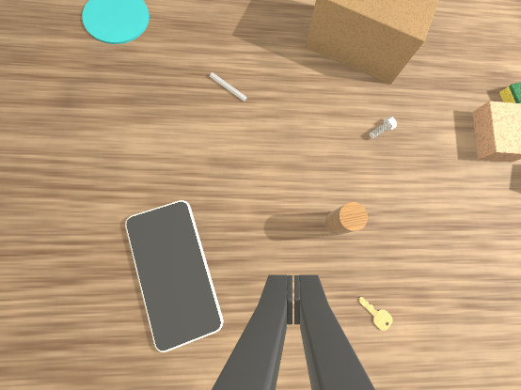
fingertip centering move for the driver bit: 9 cm left and 13 cm up.
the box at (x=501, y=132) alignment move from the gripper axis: 28 cm right and 7 cm up.
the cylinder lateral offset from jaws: 6 cm right.
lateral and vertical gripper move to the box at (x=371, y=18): 9 cm right and 20 cm up.
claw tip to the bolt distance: 34 cm.
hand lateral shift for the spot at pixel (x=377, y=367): 10 cm right.
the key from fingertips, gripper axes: 10 cm right, 16 cm down and 22 cm forward.
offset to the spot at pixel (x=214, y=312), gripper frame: 9 cm left, 14 cm down and 20 cm forward.
